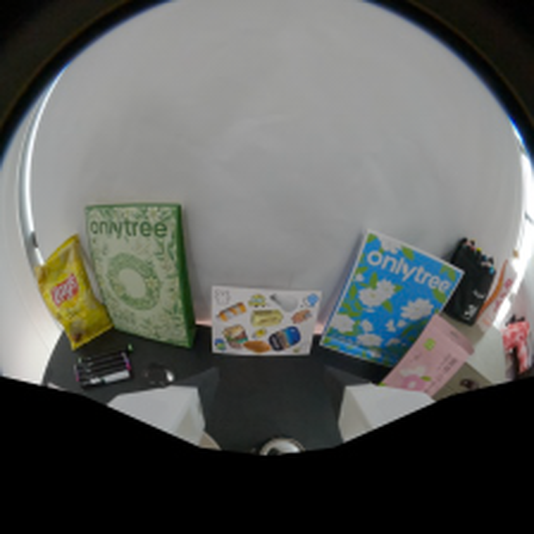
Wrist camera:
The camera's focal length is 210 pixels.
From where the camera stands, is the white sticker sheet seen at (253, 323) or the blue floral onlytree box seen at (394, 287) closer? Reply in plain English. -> The blue floral onlytree box is closer to the camera.
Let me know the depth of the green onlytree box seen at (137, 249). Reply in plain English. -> That's 291 millimetres.
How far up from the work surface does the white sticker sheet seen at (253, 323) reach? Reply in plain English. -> It's 134 millimetres tall.
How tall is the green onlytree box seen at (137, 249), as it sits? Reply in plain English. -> It's 288 millimetres tall.
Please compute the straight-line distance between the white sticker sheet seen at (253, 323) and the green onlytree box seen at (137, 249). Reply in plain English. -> Roughly 252 millimetres in a straight line.
